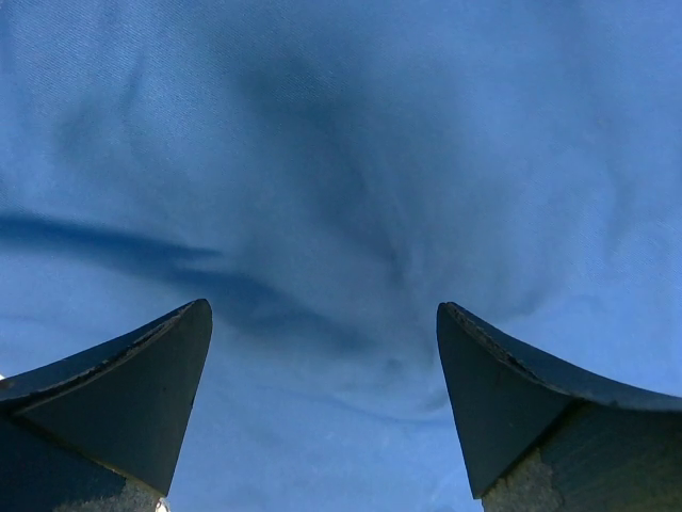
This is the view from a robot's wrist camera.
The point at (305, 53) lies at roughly 0.138 metres from the camera.
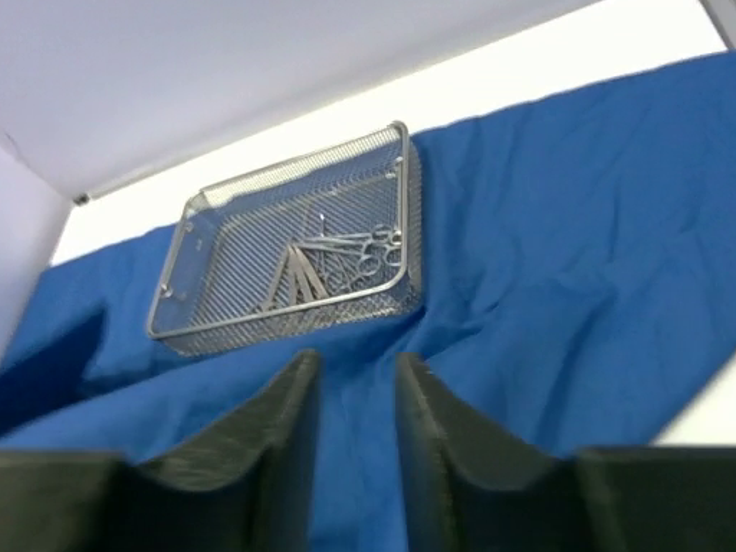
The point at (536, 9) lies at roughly 0.805 metres from the camera.
